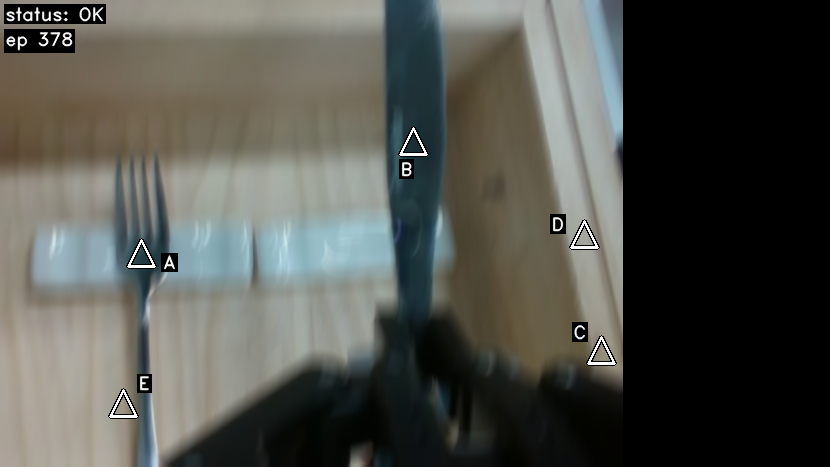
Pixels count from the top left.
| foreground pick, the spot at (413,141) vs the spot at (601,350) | The spot at (413,141). |
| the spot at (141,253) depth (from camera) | 33.1 cm. |
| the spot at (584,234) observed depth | 28.4 cm. |
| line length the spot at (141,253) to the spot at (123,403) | 7.8 cm. |
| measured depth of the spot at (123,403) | 32.4 cm. |
